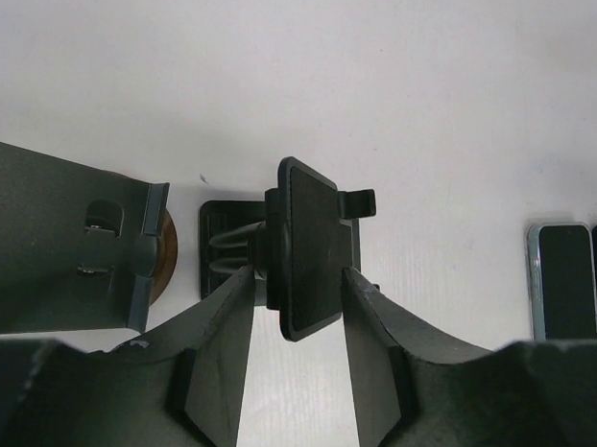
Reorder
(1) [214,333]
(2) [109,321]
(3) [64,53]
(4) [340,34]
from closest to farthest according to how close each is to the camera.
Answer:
(1) [214,333] → (2) [109,321] → (3) [64,53] → (4) [340,34]

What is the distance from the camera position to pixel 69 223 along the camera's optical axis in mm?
151

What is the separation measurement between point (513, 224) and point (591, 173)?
12.8 centimetres

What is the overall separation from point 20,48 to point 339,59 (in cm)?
20.9

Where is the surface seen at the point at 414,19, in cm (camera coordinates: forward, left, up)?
(32.3, -9.9, 17.5)

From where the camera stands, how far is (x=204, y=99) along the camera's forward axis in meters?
0.256

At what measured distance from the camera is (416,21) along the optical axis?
32.4 cm

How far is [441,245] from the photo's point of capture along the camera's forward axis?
12.21 inches

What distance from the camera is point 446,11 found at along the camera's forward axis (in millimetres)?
337

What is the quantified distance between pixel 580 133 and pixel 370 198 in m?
0.312

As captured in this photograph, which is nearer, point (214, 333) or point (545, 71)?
point (214, 333)

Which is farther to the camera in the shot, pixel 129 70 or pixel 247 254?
pixel 129 70

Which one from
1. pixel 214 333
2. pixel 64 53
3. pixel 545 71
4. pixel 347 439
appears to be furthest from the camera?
pixel 545 71

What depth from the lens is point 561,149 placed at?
0.371 meters

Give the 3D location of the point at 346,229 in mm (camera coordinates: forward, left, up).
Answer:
(203, -26, -3)

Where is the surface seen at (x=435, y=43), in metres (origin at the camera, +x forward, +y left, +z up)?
(0.329, -0.119, 0.157)

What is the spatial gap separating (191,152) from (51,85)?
0.088 metres

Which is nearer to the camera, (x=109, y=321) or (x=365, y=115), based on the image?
(x=109, y=321)

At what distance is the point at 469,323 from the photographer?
12.32 inches

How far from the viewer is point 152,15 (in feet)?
0.818

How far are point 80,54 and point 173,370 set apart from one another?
242 mm

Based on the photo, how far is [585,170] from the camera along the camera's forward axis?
1.250 ft

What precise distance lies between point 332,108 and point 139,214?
0.566ft
